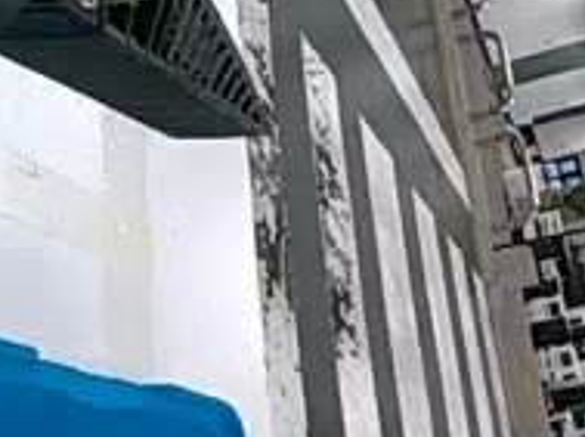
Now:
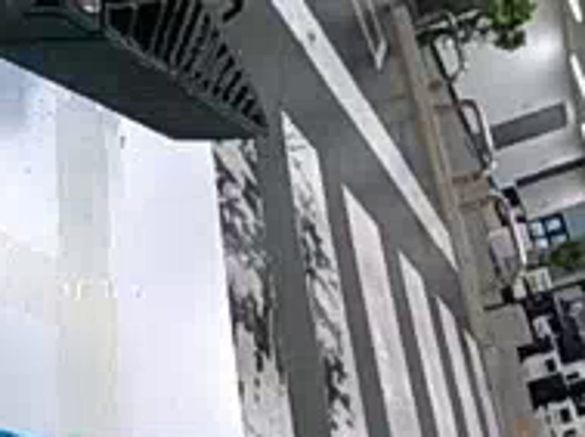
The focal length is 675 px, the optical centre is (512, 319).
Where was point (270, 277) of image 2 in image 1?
[284, 204]
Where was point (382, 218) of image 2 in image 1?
[397, 151]
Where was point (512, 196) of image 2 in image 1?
[528, 135]
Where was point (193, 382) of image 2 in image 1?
[220, 317]
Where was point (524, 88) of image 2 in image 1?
[550, 21]
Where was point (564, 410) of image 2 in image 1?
[565, 354]
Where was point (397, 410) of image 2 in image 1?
[401, 345]
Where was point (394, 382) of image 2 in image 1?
[400, 316]
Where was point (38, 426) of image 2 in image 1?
[84, 354]
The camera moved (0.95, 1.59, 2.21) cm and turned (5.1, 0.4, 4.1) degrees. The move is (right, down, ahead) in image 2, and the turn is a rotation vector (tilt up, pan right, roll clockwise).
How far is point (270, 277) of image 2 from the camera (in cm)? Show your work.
In image 1: (284, 204)
Lens distortion: small
With the camera's turn undone = (284, 204) rotated by (-5.1, -0.4, -4.1) degrees = (276, 281)
Shift in x = 276 - 270 = 6 px, too small to triangulate
Estimated depth: about 260.0 cm
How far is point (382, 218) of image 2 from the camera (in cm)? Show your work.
In image 1: (397, 151)
Lens distortion: small
With the camera's turn undone = (397, 151) rotated by (-5.1, -0.4, -4.1) degrees = (385, 222)
Shift in y = 222 - 218 = 4 px, too small to triangulate
Estimated depth: about 469.8 cm
